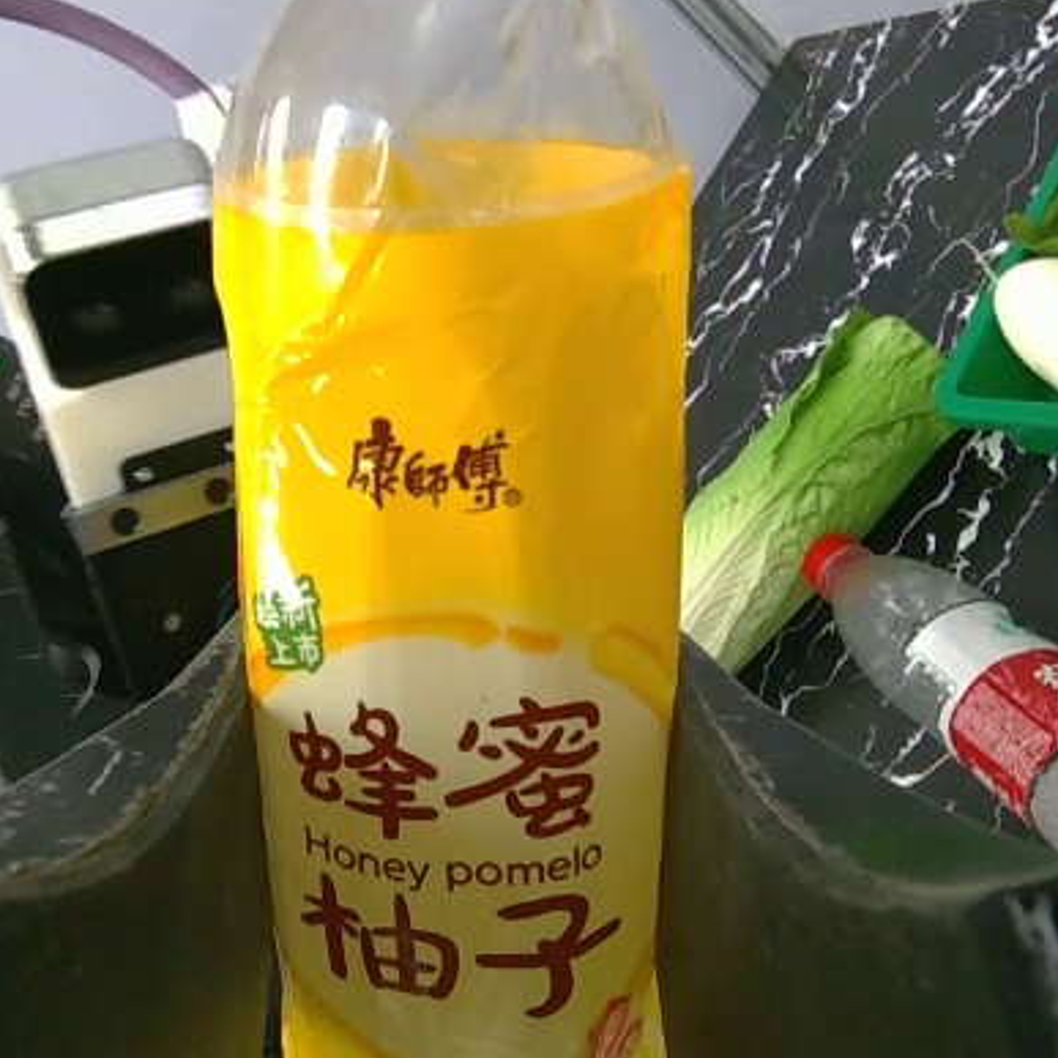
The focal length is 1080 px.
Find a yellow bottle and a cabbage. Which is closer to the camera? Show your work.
Yellow bottle: pixel (455, 176), depth ≈ 8.9 cm
Cabbage: pixel (854, 433), depth ≈ 53.4 cm
Depths: 8.9 < 53.4
Closer to the camera: yellow bottle
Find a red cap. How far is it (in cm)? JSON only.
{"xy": [832, 545], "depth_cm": 53.8}
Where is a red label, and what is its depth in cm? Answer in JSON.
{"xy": [1032, 701], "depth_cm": 39.7}
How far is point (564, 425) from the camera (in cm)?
9.6
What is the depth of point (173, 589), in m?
0.225
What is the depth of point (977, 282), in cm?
60.8
